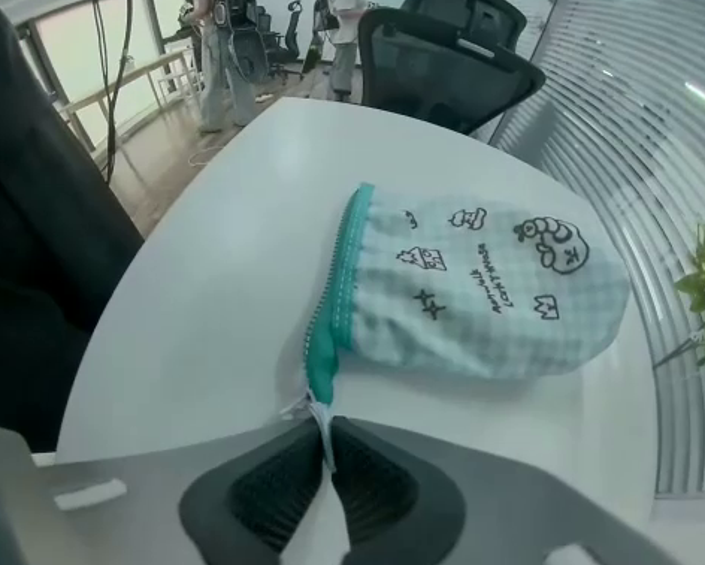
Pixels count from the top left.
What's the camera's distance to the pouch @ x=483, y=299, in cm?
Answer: The depth of the pouch @ x=483, y=299 is 11.9cm.
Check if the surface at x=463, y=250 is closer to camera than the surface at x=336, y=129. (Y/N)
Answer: Y
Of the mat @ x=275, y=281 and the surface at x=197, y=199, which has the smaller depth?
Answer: The camera can't see the mat from here.
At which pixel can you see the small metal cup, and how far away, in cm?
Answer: There isn't a small metal cup in this view.
